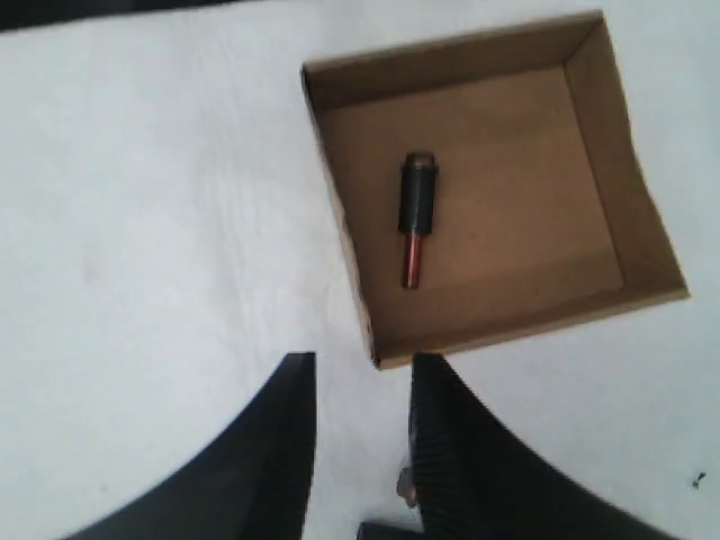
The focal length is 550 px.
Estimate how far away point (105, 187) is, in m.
0.304
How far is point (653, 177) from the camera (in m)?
0.339
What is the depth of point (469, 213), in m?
0.324
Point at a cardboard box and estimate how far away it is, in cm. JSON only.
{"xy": [548, 241], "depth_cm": 32.5}
